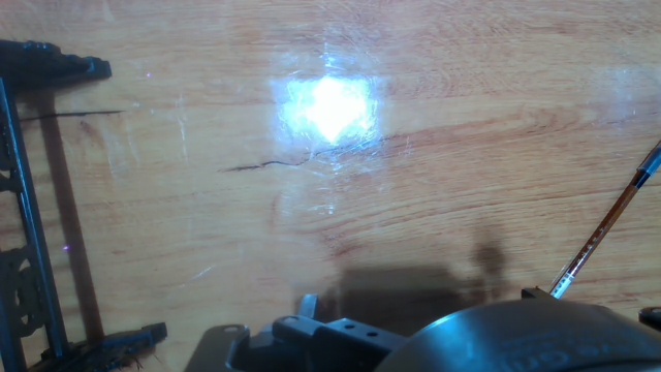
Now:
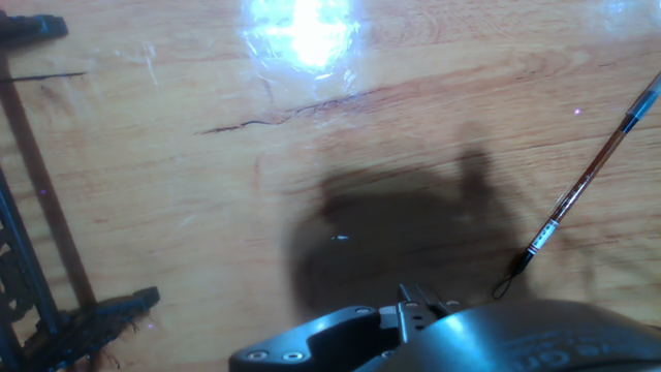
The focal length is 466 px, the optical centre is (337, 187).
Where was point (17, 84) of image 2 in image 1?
[59, 119]
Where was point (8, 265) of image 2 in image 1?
[26, 279]
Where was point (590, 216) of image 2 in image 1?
[607, 272]
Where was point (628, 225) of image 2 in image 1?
[647, 283]
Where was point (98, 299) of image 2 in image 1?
[106, 332]
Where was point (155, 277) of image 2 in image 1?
[165, 312]
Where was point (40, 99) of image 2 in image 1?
[78, 133]
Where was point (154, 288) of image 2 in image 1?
[162, 324]
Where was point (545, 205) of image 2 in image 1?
[560, 257]
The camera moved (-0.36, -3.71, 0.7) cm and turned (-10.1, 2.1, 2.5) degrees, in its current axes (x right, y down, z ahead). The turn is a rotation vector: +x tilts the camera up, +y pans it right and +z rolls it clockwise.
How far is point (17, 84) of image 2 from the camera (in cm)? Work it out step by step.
Match in image 1: (59, 119)
Lens distortion: small
With the camera's turn undone = (59, 119) rotated by (10.1, -2.1, -2.5) degrees = (18, 43)
Parallax in y = 43 - 84 = -41 px
Pixels from centre = 43 - 187 = -144 px
Depth = (focal length * move down - pixels from centre * move ahead) / parallax = (466 * (-3.71) - (-144) * 0.7) / (-41) = (-1728.86 - (-100.8)) / (-41) = -1628.06 / (-41) = 39.7 cm
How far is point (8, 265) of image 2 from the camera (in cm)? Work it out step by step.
Match in image 1: (26, 279)
Lens distortion: small
With the camera's turn undone = (26, 279) rotated by (10.1, -2.1, -2.5) degrees = (10, 211)
Parallax in y = 211 - 265 = -54 px
Pixels from centre = 211 - 187 = 24 px
Depth = (focal length * move down - pixels from centre * move ahead) / parallax = (466 * (-3.71) - 24 * 0.7) / (-54) = (-1728.86 - 16.8) / (-54) = -1745.66 / (-54) = 32.3 cm
